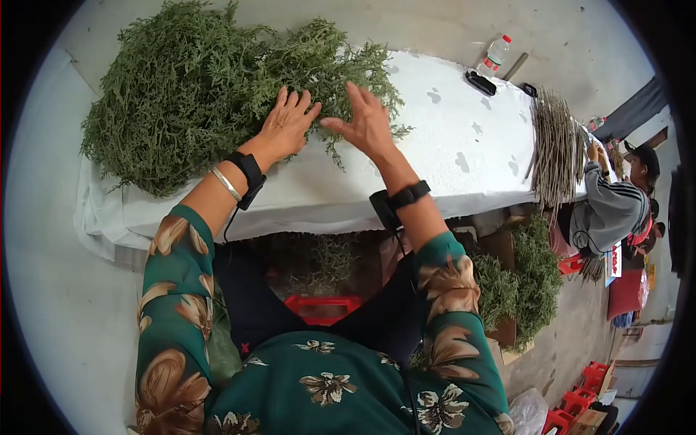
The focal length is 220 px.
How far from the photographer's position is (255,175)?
0.307m

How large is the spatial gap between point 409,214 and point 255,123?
31.6cm

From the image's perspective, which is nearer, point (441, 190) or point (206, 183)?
point (206, 183)

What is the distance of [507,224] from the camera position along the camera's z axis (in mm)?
730

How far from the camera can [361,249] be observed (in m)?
1.028

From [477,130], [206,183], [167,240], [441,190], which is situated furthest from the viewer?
[477,130]

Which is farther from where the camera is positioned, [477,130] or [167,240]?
[477,130]

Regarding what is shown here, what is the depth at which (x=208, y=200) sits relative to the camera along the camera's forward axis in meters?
0.249

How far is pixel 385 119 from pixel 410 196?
15.0 cm

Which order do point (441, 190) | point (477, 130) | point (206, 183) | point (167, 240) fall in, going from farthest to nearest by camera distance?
1. point (477, 130)
2. point (441, 190)
3. point (206, 183)
4. point (167, 240)

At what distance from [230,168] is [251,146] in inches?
1.99

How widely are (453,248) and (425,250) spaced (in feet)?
0.142

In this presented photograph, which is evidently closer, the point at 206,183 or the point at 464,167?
the point at 206,183

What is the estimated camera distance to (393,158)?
322 millimetres

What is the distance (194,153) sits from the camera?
347 mm

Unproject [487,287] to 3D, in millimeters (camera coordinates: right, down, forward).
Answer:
(472, 219, 613)

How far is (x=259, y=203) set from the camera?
42.1 centimetres

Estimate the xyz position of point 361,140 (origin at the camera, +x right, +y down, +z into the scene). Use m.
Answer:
(0.024, -0.125, 0.327)

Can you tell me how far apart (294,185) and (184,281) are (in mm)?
288

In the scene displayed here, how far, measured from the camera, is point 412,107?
1.636 ft

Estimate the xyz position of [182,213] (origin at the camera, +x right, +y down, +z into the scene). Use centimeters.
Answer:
(-21.3, -1.2, 23.3)

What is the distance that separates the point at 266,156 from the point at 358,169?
19.8 cm

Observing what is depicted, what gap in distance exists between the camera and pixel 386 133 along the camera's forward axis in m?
0.342
